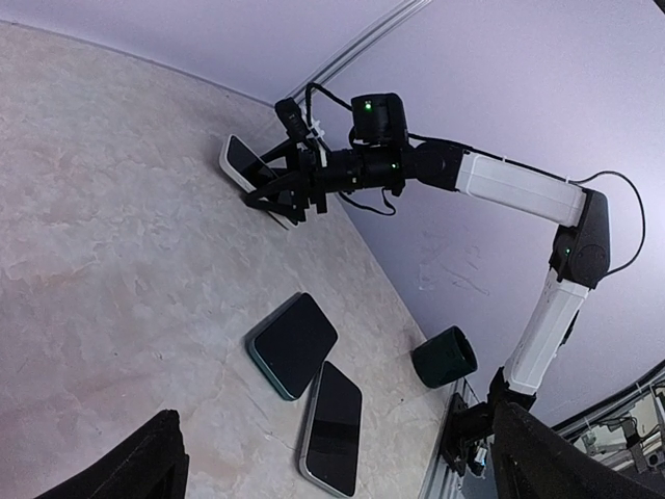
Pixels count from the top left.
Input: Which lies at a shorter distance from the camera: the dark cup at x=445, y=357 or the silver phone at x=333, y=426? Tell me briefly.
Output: The silver phone is closer.
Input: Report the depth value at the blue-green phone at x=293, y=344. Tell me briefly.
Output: 36.4 cm or so.
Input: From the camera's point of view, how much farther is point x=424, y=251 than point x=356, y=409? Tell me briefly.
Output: 39.4 cm.
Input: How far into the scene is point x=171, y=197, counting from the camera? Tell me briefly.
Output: The camera is 35.2 cm from point x=171, y=197.
